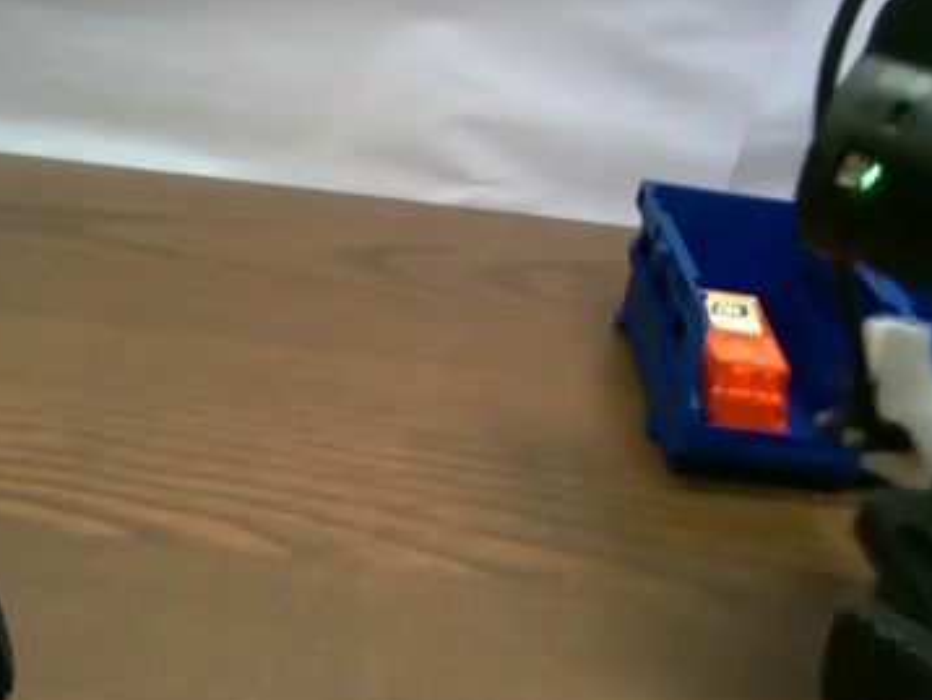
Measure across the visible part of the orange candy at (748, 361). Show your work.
Actual size ≈ 3.8 cm
Edges: (704, 359), (787, 363)
Size in the image = √((787 − 704)² + (363 − 359)²) = 83 px
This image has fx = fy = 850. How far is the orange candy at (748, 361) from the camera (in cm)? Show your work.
Depth = focal length × actual size ÷ size in the image = 850 × 3.8 ÷ 83 = 38.9 cm
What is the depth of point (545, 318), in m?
0.498
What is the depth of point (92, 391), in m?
0.394
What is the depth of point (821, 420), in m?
0.410
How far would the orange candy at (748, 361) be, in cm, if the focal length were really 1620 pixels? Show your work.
Depth = focal length × actual size ÷ size in the image = 1620 × 3.8 ÷ 83 = 74.2 cm
